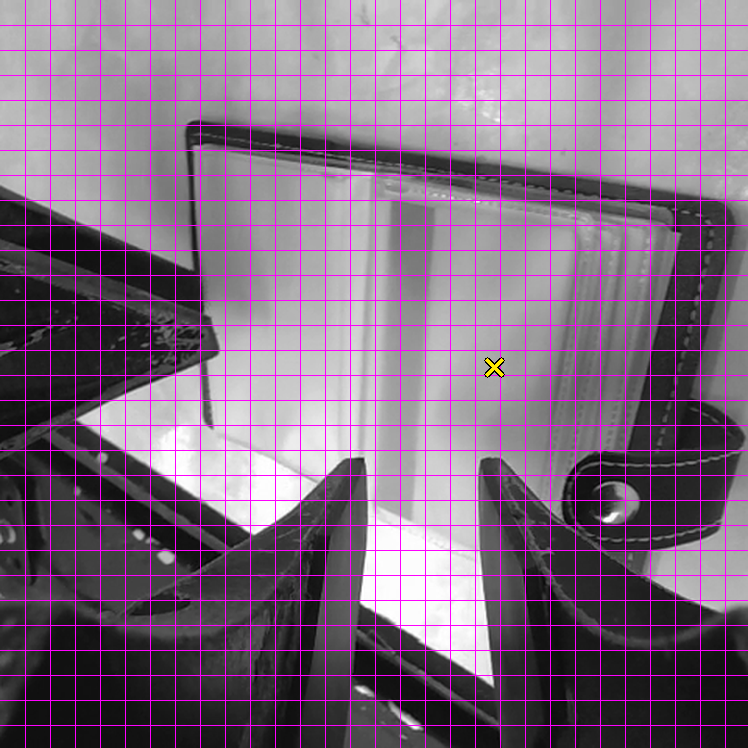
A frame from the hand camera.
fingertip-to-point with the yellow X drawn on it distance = 32 mm
